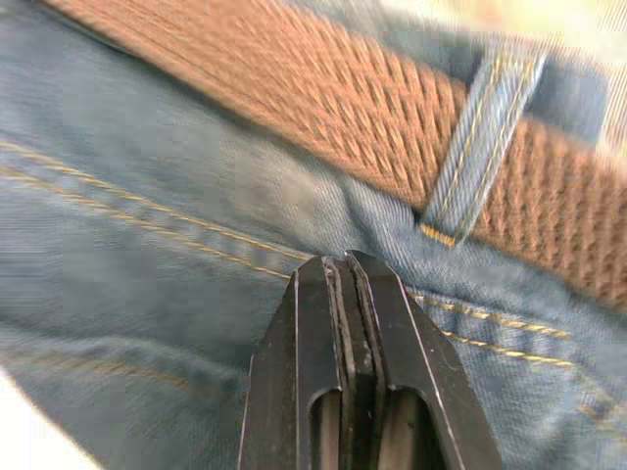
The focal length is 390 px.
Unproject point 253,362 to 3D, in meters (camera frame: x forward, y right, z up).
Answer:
(0.062, -0.010, -0.021)

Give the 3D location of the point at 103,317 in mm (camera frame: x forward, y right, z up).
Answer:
(97, -54, -22)

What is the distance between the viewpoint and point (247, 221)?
0.334 ft

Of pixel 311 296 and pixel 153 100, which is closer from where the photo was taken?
pixel 311 296

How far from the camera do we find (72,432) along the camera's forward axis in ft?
0.30

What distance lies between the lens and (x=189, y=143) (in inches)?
4.04

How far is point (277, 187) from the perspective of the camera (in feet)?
0.33

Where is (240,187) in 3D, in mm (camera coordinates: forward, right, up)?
(101, -19, 11)

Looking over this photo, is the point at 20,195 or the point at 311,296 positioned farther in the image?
the point at 20,195

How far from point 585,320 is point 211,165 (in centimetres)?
9.8

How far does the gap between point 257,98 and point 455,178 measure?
0.168ft

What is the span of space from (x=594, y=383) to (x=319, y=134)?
0.271 ft

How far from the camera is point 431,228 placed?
0.303ft

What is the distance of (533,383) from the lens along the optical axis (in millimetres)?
82

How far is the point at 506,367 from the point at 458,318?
0.047 ft

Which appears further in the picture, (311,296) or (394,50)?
(394,50)

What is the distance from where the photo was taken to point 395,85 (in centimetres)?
8.8

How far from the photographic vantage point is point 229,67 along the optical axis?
9.6cm

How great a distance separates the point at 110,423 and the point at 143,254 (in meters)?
0.04

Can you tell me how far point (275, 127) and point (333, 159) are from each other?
0.02 metres

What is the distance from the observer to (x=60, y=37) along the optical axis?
10.8cm
